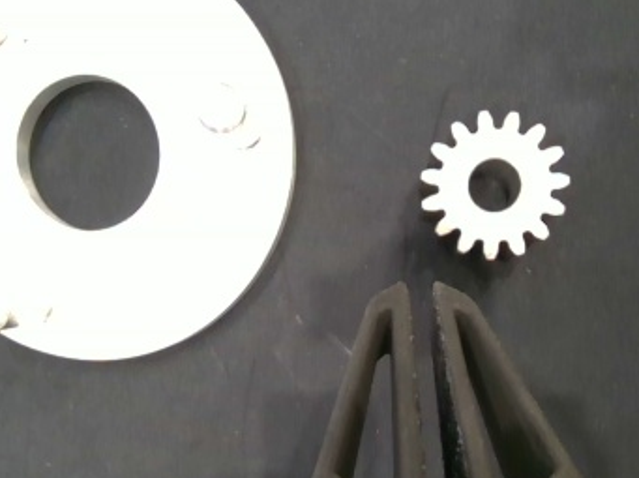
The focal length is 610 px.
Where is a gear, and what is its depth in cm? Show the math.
Position in the image: (495, 152)
Edges: (456, 146), (546, 236)
Apparent size = √((546 - 456)² + (236 - 146)²) = 127 px
Real size ≈ 3.7 cm
Distance = focal length · real size / apparent size = 610 · 3.7 / 127 = 17.8 cm
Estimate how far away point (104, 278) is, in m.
0.20
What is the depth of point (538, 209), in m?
0.18
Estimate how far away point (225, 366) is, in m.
0.21
